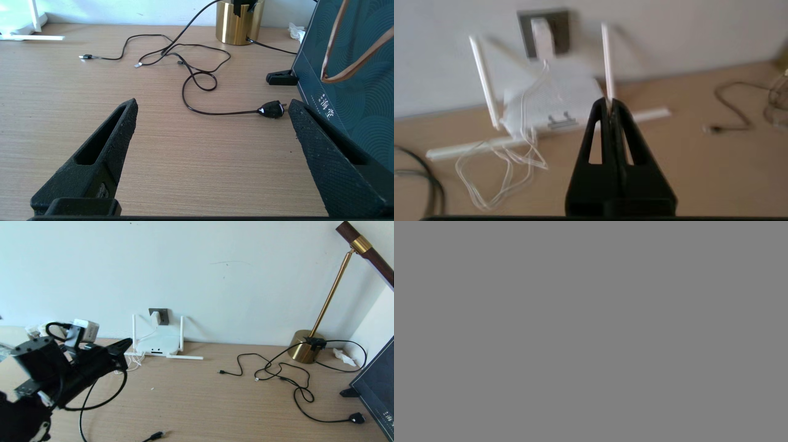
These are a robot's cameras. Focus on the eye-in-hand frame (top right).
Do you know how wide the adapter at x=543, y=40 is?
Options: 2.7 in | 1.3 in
1.3 in
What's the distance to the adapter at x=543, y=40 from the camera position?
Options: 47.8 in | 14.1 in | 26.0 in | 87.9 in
14.1 in
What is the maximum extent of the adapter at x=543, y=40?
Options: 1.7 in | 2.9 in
2.9 in
